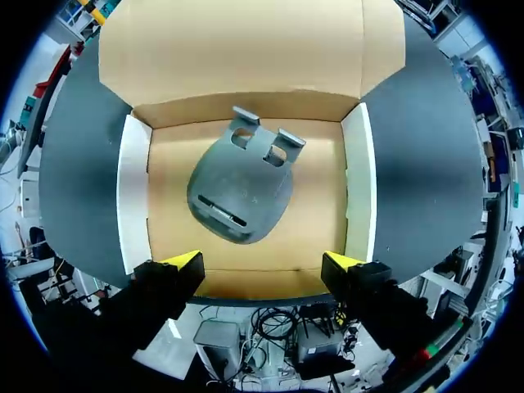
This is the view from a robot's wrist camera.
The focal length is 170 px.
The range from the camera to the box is 12.6 cm.
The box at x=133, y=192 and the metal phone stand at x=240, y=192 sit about 10.2 cm from each other.
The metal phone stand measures 7.6 cm across.
